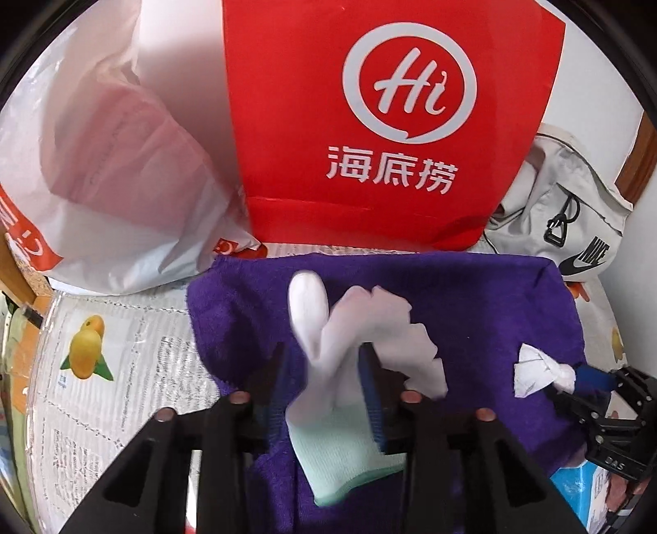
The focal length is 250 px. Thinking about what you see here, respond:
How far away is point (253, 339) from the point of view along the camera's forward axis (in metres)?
0.154

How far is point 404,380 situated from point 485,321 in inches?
6.01

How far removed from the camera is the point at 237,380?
0.130m

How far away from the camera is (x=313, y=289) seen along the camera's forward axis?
137 millimetres

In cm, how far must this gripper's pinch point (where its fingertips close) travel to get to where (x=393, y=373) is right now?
4.6

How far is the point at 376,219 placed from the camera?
198 millimetres

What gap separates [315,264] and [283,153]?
0.082m

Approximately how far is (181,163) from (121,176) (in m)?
0.050

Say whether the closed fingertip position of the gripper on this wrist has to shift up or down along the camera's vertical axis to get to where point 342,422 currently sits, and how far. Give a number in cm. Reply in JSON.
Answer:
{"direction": "down", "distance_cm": 3.7}

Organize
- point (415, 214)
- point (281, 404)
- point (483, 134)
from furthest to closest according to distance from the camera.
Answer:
point (415, 214) > point (483, 134) > point (281, 404)

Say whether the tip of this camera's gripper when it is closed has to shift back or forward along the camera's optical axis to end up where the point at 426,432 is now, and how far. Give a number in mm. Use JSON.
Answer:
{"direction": "back", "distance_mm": 70}

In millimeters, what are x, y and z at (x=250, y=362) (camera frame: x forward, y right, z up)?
(144, -45, -47)

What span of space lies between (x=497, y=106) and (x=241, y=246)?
0.776 feet

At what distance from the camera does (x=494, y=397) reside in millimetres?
157

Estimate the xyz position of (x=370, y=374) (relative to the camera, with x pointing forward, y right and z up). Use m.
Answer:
(0.094, 0.018, -0.035)

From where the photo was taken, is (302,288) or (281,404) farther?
(302,288)

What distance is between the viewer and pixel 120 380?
0.143 meters

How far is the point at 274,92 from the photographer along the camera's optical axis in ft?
0.382

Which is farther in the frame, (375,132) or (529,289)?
(529,289)

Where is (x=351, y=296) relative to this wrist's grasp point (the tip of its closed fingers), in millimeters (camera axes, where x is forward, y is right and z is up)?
(15, 16, 28)

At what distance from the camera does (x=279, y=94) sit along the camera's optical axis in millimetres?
118

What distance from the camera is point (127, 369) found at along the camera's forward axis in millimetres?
150

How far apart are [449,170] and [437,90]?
63mm

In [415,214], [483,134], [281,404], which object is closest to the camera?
[281,404]

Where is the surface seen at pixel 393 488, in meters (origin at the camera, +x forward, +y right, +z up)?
(0.120, 0.045, -0.132)

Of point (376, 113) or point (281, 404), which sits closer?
point (281, 404)

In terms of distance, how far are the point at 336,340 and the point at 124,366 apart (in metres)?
0.174
